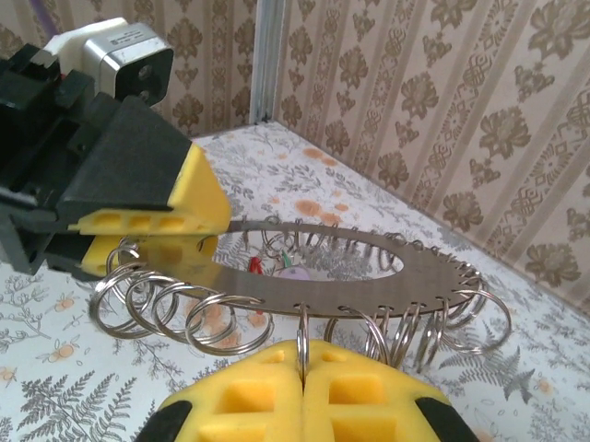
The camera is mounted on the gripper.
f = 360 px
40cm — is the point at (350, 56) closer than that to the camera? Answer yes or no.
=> No.
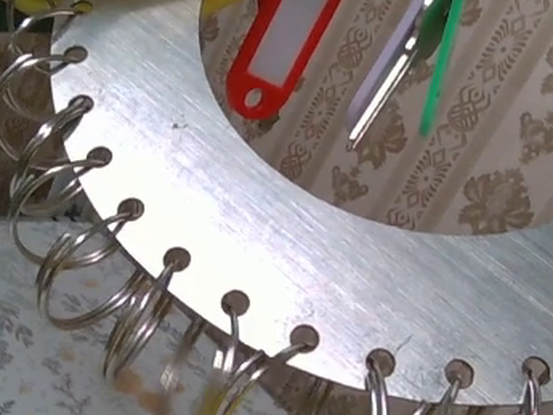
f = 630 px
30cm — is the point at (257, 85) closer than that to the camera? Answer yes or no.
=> Yes.
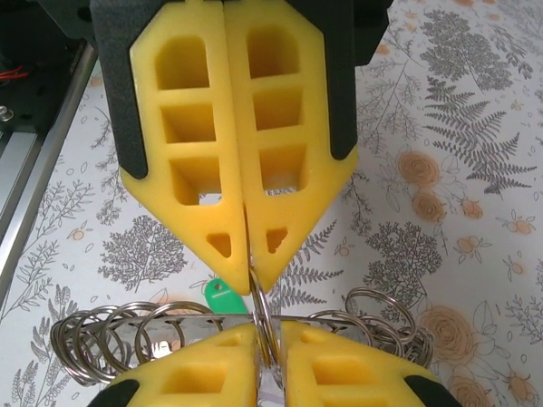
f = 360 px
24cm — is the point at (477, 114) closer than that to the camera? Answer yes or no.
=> No.
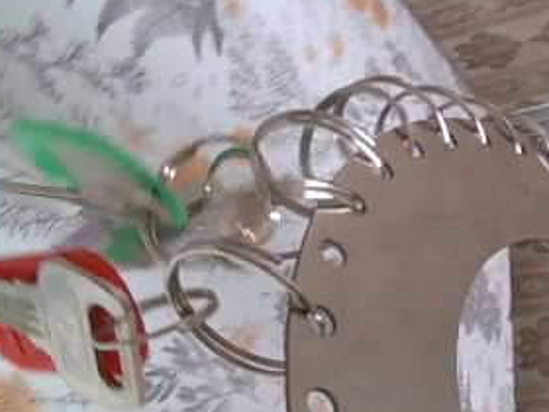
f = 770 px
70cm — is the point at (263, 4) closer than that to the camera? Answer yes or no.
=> Yes.
